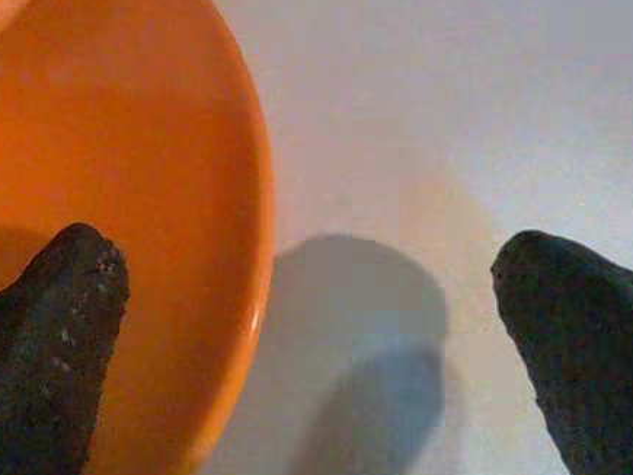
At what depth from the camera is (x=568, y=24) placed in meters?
0.176

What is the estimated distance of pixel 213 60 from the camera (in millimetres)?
122

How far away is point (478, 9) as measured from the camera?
17.8 centimetres

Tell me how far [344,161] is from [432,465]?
0.227ft

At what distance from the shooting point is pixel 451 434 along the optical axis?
10.9cm

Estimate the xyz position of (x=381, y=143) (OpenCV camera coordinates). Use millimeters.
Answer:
(16, -23, 146)

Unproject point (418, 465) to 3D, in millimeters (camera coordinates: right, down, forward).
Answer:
(18, 40, 106)

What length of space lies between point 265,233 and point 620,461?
62 mm

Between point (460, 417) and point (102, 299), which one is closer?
point (102, 299)

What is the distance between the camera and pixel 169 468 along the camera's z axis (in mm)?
85

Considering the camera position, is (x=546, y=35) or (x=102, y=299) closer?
(x=102, y=299)

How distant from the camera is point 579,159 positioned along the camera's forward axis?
0.484 ft

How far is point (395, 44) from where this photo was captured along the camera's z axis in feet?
0.547

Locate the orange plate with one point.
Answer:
(157, 232)

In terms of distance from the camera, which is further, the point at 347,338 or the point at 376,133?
the point at 376,133

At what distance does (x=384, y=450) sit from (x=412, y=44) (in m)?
0.112

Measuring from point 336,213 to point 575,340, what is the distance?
0.201 ft

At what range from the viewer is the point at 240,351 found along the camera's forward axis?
0.312 ft
